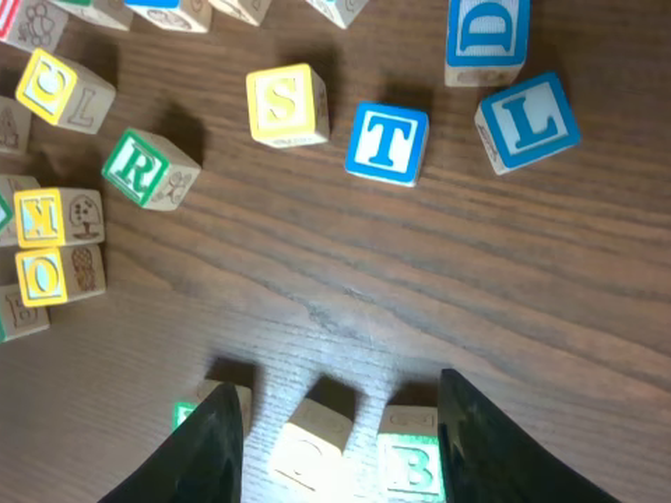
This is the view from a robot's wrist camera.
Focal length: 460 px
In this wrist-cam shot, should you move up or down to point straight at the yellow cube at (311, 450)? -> Down.
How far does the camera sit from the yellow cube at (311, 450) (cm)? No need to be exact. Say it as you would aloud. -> Twenty-one centimetres.
